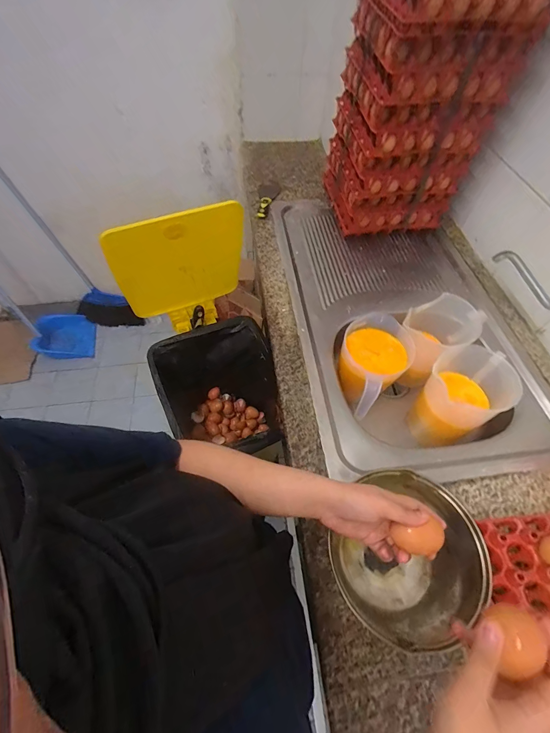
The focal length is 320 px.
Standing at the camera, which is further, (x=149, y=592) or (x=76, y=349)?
(x=76, y=349)

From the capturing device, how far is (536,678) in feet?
0.79

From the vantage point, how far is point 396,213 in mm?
915

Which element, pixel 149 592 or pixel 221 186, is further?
pixel 221 186

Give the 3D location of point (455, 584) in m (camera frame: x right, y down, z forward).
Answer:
(0.250, 0.301, 0.449)

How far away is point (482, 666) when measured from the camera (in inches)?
9.46

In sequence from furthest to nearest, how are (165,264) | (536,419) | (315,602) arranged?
(165,264), (536,419), (315,602)

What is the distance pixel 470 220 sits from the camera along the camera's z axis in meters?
0.96

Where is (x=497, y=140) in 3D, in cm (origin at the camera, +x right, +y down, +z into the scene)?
(55.0, -55.8, 80.1)

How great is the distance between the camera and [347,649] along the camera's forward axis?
1.441ft

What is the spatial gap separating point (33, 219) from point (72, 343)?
60.0 cm

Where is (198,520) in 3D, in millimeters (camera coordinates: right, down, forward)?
(-61, 122, 256)

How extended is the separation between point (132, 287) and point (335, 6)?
1.19 meters

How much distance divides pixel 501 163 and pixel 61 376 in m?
1.91

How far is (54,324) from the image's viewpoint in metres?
1.69

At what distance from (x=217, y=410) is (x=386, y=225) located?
82.4 centimetres

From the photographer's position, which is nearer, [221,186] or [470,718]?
[470,718]

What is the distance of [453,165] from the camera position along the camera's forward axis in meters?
0.82

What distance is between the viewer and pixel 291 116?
52.11 inches

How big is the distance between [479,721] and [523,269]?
73.1 centimetres

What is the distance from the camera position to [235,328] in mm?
986

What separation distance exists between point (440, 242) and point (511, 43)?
0.42 m

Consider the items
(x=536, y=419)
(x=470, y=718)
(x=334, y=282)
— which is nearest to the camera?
(x=470, y=718)
